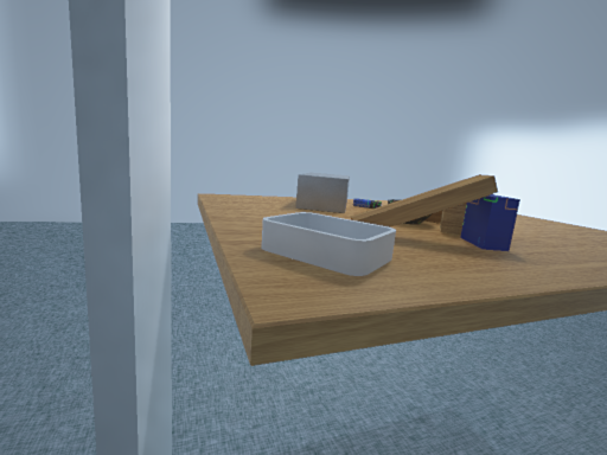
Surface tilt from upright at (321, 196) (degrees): 0°
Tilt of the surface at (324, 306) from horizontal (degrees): 0°
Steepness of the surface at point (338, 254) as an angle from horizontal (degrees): 90°
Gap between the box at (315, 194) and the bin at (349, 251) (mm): 254 mm
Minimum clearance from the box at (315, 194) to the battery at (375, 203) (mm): 16 mm
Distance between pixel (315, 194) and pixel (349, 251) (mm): 396 mm
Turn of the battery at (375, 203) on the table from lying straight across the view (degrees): 21°
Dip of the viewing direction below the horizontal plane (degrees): 12°
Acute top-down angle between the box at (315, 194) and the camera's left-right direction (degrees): 81°
